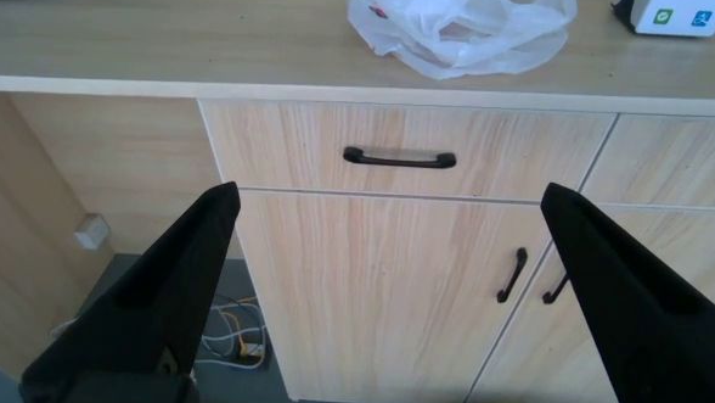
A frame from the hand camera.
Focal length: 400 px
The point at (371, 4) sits 40.5 cm from the camera.
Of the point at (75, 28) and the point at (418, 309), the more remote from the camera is the point at (418, 309).
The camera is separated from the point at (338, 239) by 57.6 cm.
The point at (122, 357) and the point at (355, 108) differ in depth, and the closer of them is the point at (122, 357).
